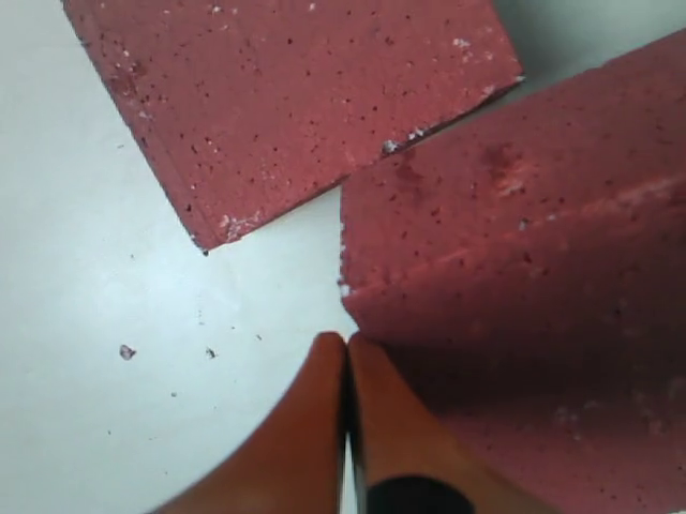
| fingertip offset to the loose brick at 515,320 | Right: 3 centimetres, then up: 2 centimetres, then back: 1 centimetre |
